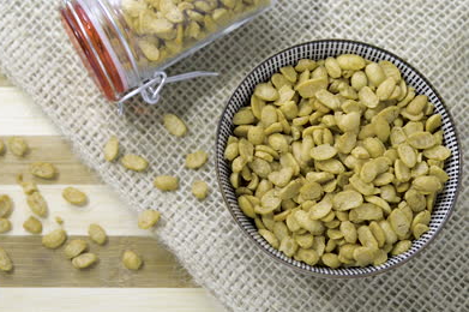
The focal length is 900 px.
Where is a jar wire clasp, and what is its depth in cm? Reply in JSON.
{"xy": [157, 85], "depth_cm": 43.5}
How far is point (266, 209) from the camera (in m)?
0.386
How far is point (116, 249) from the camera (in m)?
0.444
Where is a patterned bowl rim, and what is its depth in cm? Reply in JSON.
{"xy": [306, 267], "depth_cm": 38.1}
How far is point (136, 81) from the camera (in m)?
0.415
